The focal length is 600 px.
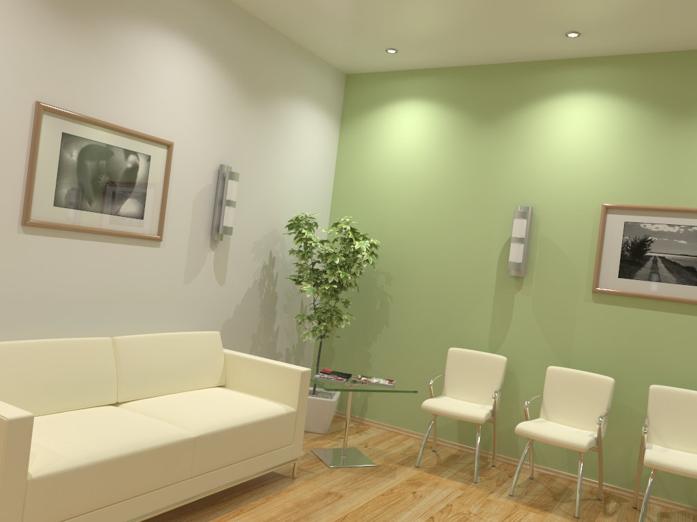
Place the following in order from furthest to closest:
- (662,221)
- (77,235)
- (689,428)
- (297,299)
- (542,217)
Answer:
(297,299)
(542,217)
(662,221)
(689,428)
(77,235)

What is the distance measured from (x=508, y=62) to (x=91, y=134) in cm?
342

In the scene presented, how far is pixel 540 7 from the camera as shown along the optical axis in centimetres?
406

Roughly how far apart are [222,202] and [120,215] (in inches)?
34.0

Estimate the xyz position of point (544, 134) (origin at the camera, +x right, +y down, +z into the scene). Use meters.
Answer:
(1.62, -1.05, 4.98)

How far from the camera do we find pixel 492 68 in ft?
17.2

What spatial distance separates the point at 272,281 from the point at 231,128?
1.38 meters

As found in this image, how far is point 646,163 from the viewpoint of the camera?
4.57m

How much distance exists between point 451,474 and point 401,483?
0.51 meters

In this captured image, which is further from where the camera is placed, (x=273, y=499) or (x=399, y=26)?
(x=399, y=26)

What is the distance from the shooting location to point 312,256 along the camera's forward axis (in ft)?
16.8

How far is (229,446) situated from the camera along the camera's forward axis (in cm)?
343

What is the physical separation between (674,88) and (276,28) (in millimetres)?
3138

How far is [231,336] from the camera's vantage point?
16.2 ft

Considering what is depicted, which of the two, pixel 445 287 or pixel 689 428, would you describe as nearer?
pixel 689 428

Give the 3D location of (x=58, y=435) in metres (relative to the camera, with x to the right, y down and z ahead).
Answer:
(-1.36, 0.82, 2.84)

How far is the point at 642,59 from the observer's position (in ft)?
15.2

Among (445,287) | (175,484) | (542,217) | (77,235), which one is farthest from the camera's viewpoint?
(445,287)

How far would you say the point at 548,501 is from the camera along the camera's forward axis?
13.8ft

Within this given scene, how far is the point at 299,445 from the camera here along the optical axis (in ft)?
13.3

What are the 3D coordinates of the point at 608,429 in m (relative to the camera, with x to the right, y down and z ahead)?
(1.98, 1.29, 4.59)

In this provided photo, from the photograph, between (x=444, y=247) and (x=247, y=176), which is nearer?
(x=247, y=176)

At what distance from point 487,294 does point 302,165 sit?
2.02 metres
